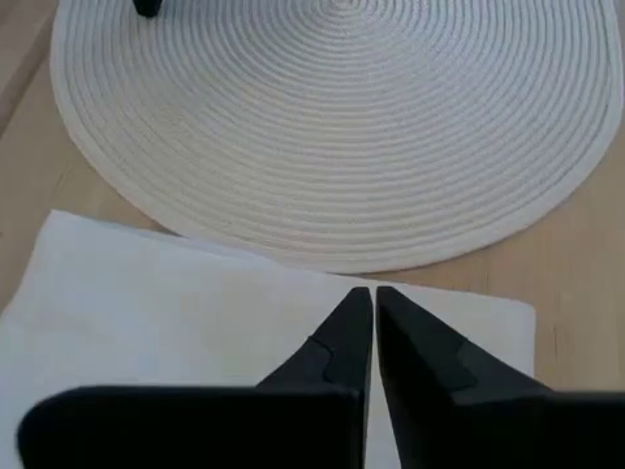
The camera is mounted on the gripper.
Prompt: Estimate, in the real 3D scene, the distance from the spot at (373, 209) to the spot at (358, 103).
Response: 7.3 cm

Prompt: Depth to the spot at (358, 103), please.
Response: 25.8 cm

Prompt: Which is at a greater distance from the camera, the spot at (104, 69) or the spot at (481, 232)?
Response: the spot at (104, 69)

